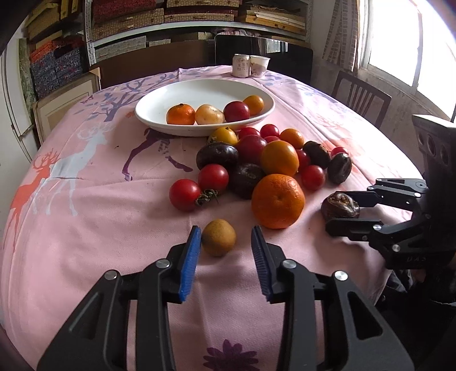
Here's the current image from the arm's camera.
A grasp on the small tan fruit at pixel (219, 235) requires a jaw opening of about 2.6 centimetres.
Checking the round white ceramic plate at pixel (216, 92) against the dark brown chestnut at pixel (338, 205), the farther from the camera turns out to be the round white ceramic plate.
